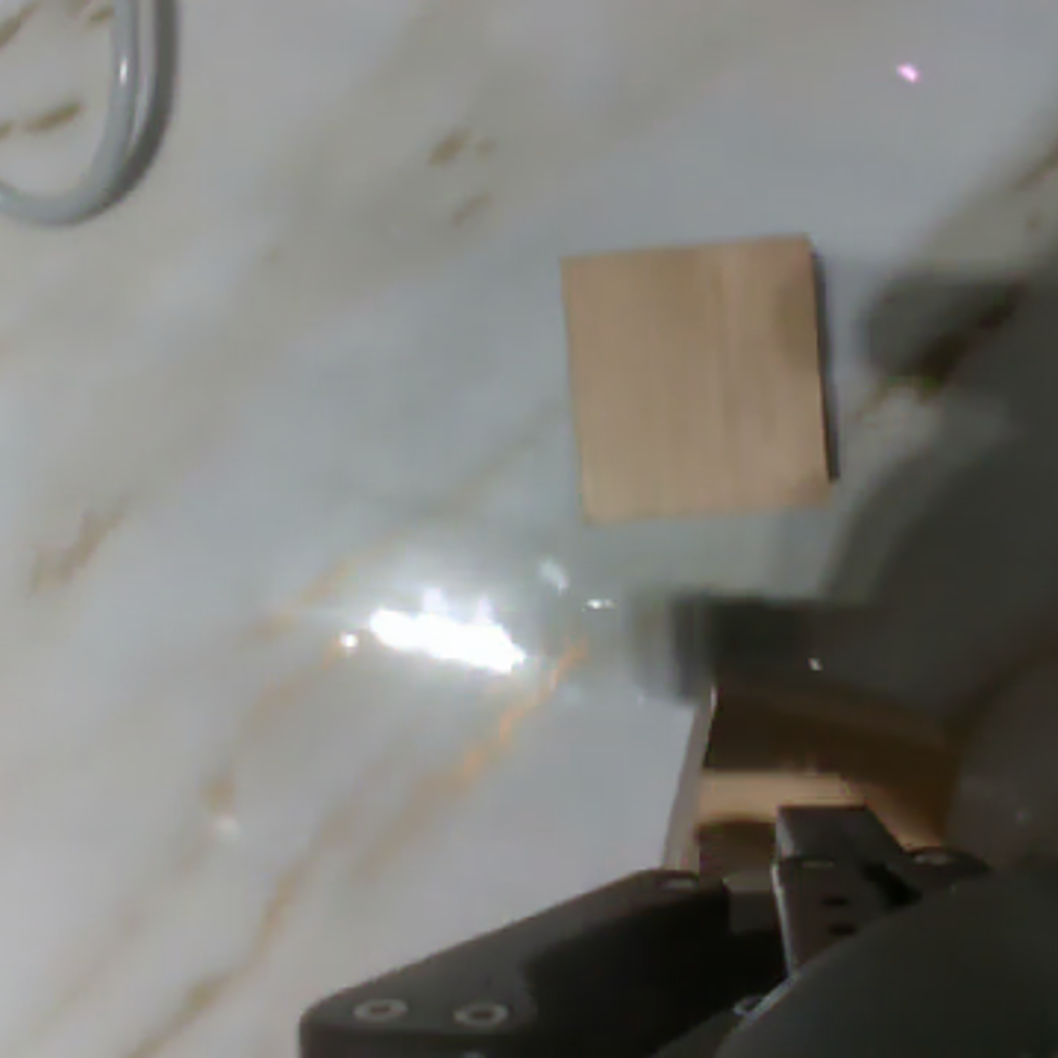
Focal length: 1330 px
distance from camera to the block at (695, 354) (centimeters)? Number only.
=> 31
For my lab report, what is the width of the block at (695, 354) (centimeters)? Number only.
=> 6
